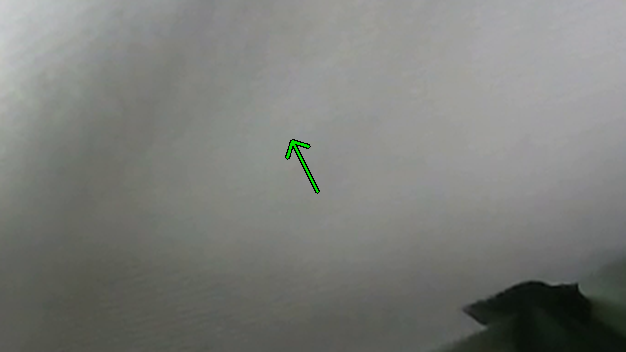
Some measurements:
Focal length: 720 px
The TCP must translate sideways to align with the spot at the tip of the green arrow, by 2 millimeters left.
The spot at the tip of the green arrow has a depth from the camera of 77 millimeters.
